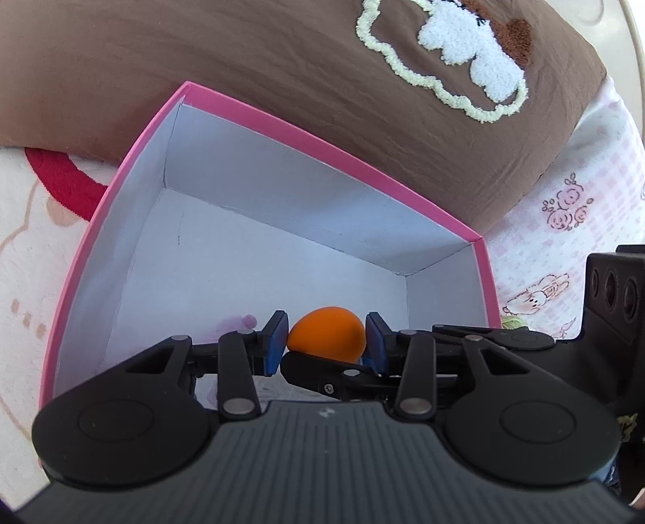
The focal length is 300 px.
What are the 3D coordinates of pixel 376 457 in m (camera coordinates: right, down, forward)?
(0.009, 0.037, 0.043)

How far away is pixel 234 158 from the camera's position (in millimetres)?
199

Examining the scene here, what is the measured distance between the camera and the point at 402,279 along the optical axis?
0.337 meters

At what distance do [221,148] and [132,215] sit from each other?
76mm

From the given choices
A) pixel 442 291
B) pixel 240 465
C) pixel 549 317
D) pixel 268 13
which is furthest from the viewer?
pixel 549 317

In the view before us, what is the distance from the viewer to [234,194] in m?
0.233

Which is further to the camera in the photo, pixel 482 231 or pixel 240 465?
pixel 482 231

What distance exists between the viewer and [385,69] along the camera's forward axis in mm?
180

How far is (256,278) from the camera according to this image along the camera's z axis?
0.790ft

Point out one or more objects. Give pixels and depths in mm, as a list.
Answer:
- orange egg-shaped toy (329, 333): 158 mm
- pink box (133, 161): 117 mm

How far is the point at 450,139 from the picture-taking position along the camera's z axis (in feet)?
0.699

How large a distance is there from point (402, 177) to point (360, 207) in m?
0.042

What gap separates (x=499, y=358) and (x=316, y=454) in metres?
0.065

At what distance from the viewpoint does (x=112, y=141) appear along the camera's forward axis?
6.93 inches

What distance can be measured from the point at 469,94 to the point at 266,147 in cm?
15.9

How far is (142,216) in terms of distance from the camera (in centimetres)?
18.9

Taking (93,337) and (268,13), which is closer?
(93,337)

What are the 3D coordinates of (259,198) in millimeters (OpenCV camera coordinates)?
(-53, -40, 238)
